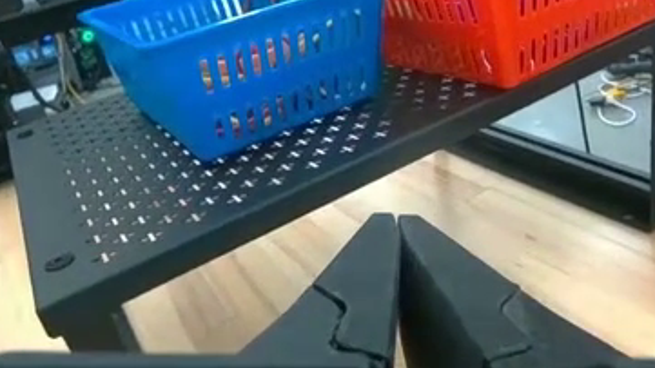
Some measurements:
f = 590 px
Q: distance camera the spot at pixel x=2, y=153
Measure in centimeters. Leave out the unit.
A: 67.1
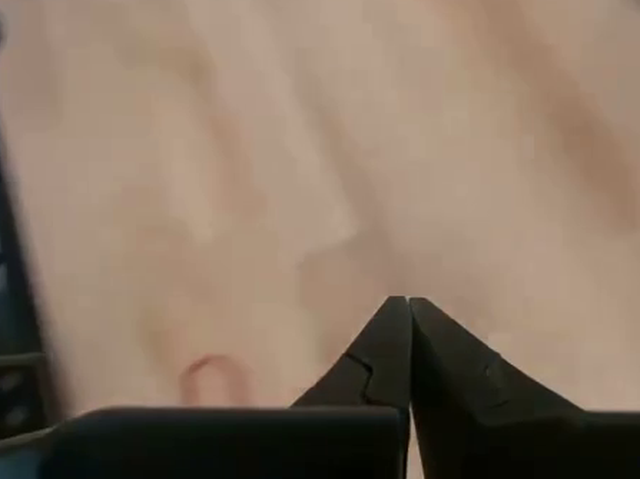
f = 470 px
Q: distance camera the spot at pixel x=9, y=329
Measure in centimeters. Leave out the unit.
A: 29.6
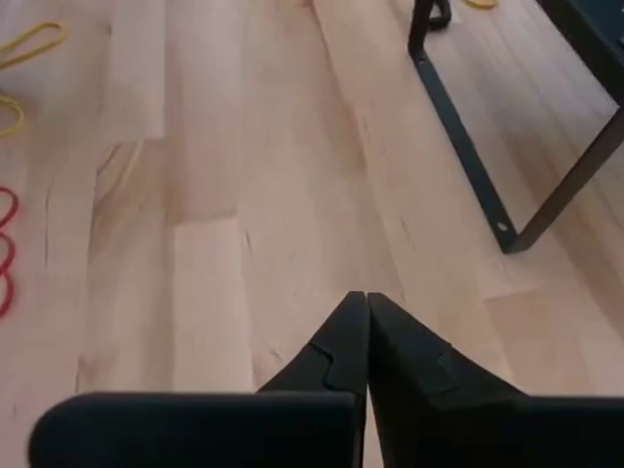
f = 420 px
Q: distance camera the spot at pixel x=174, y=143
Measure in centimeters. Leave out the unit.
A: 31.1
